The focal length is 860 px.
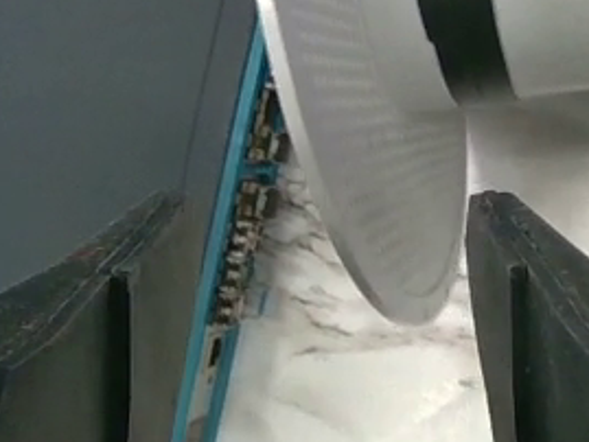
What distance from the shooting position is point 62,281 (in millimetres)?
107

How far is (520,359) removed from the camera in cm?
10.9

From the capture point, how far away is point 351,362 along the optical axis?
35.9cm

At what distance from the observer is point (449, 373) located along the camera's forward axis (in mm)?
344

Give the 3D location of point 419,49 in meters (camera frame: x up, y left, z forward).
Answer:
(0.043, -0.031, 0.209)

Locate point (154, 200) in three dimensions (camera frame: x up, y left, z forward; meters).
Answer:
(0.004, 0.023, 0.143)

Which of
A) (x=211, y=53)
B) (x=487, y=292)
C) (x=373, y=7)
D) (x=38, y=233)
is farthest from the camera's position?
(x=38, y=233)

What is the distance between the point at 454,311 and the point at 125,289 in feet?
0.82

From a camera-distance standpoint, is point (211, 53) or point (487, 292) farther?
point (211, 53)

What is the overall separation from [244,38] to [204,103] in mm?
30

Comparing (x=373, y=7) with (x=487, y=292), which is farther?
(x=373, y=7)

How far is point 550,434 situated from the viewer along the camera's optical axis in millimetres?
92

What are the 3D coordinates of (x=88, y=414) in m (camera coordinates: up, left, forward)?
(-0.020, 0.022, 0.097)

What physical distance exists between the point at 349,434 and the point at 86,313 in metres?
0.28

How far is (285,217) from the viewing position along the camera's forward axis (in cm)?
36.8

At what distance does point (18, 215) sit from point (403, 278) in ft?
0.68

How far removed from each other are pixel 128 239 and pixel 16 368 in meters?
0.04

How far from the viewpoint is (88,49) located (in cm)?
35.2

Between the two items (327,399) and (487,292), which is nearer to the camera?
(487,292)

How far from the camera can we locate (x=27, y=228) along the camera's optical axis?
364 mm

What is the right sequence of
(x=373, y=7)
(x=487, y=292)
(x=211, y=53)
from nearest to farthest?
(x=487, y=292)
(x=373, y=7)
(x=211, y=53)

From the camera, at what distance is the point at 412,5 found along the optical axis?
0.20 metres
